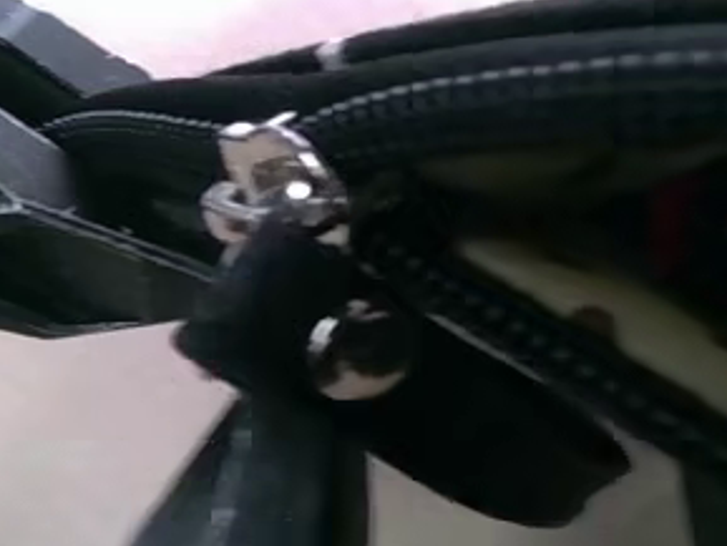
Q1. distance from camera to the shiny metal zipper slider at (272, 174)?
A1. 7.2 cm

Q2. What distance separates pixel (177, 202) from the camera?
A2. 8.5 cm

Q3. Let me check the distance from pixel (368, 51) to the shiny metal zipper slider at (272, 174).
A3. 1.1 cm

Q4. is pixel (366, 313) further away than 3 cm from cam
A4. yes

